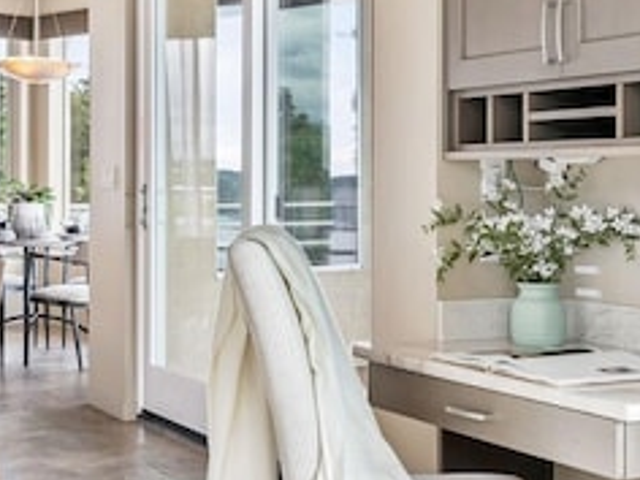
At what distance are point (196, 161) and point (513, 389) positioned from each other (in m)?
3.10

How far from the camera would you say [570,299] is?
317 centimetres

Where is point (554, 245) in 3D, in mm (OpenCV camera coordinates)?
(541, 11, 2946)

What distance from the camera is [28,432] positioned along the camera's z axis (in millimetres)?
5543

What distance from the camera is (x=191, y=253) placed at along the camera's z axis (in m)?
5.55

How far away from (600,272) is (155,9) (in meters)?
3.22

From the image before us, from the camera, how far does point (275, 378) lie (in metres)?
2.44

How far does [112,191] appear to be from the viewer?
5975 mm

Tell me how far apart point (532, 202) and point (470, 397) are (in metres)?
0.75

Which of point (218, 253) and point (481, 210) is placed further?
point (218, 253)

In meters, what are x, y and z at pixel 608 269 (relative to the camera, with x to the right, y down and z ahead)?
(0.69, 0.07, 3.07)

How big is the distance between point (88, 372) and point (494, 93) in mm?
4351

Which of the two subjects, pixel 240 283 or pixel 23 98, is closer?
pixel 240 283

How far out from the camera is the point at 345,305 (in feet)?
14.5

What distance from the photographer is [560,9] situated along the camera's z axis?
2.76 metres

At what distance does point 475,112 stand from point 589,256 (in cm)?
45

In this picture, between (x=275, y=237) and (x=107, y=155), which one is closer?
(x=275, y=237)

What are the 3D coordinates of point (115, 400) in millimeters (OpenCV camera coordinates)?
(-976, 760, 5972)

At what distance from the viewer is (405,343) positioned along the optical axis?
3.26 meters

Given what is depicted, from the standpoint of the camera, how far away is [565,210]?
10.4ft

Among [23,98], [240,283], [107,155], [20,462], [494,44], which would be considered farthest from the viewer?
[23,98]

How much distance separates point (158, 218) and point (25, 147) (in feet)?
15.0

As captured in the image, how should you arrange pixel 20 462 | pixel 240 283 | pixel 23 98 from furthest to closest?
pixel 23 98, pixel 20 462, pixel 240 283
